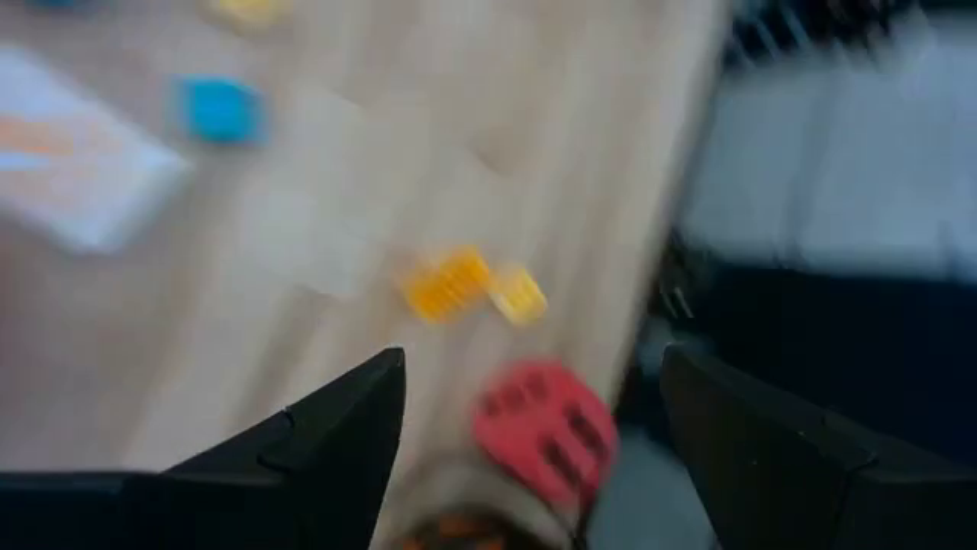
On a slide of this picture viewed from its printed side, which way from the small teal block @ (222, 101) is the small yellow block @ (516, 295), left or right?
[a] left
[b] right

[b]

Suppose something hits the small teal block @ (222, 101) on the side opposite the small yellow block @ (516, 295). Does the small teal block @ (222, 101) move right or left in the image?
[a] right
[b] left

[a]

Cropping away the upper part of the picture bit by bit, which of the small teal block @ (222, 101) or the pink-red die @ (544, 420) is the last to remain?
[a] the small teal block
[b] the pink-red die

[b]

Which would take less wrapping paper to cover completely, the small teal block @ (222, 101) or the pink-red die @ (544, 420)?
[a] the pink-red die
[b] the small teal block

[b]

